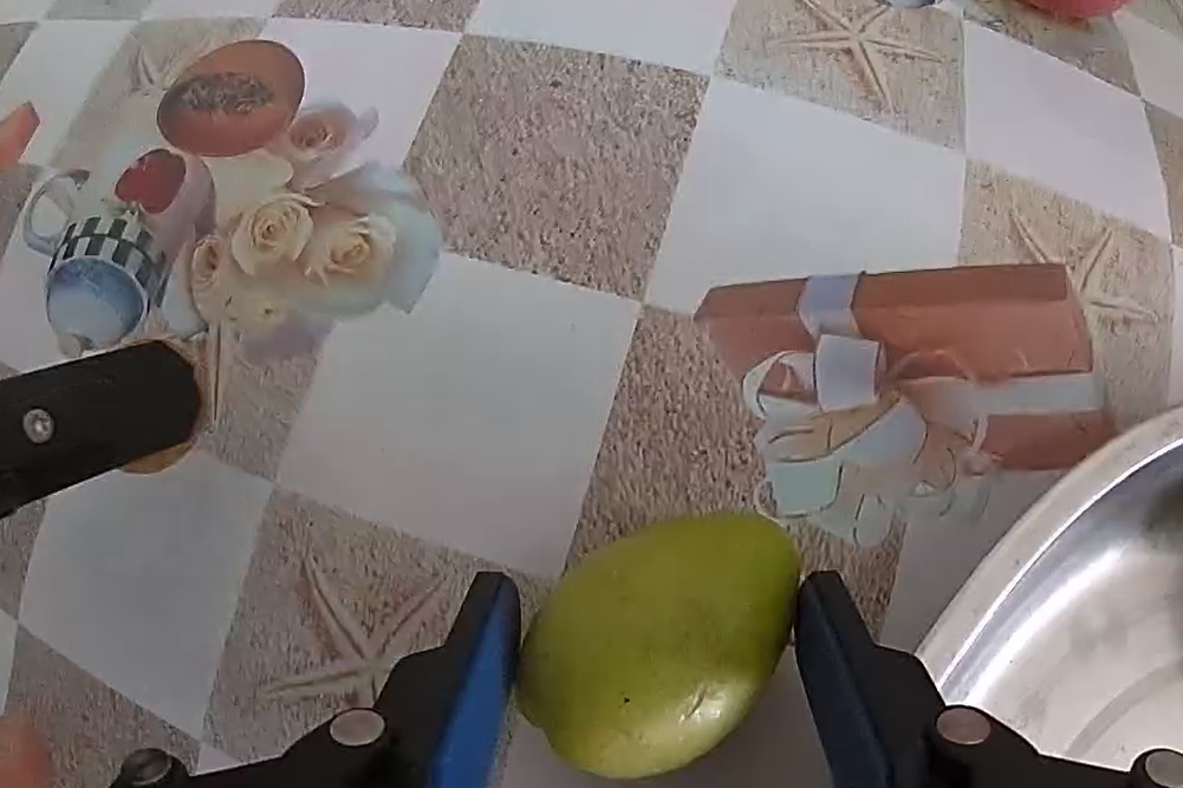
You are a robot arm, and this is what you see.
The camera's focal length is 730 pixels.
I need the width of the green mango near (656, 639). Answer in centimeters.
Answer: 3.8cm
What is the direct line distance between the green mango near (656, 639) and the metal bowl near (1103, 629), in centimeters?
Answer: 10.7cm
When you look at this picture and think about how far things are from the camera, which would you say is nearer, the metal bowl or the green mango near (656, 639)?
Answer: The green mango
